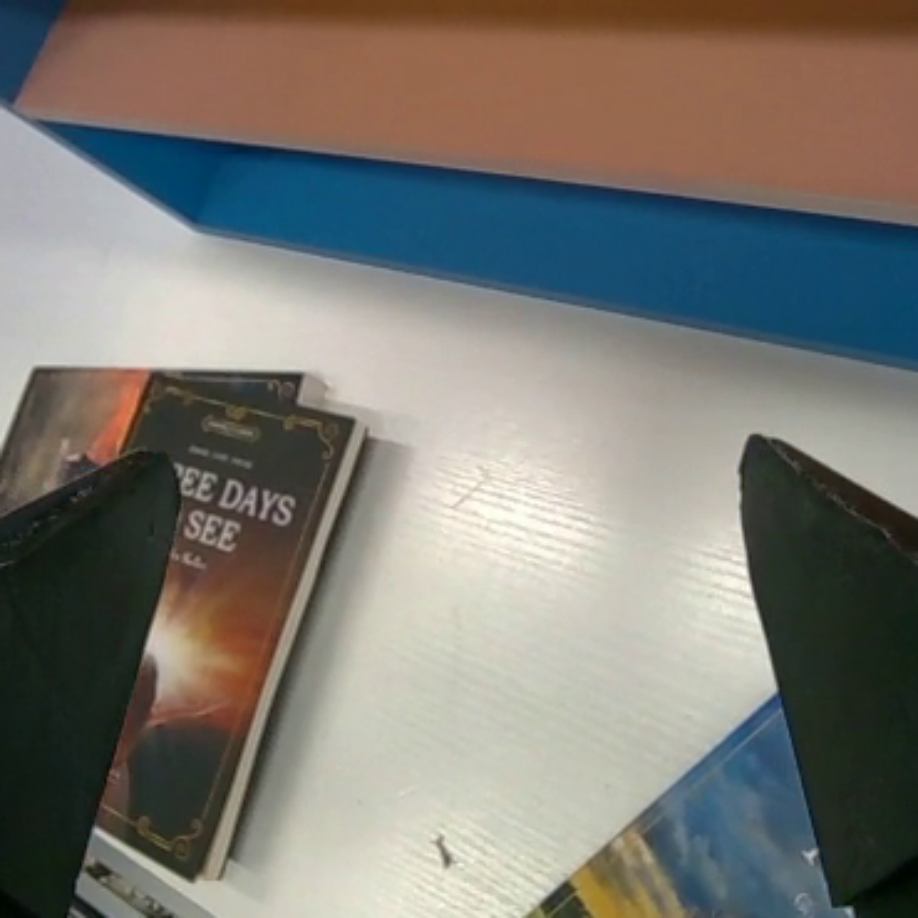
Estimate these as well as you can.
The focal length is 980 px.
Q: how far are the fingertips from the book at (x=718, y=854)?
26.6 centimetres

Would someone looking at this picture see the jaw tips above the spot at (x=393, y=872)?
yes

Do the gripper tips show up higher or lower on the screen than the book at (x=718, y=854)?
higher

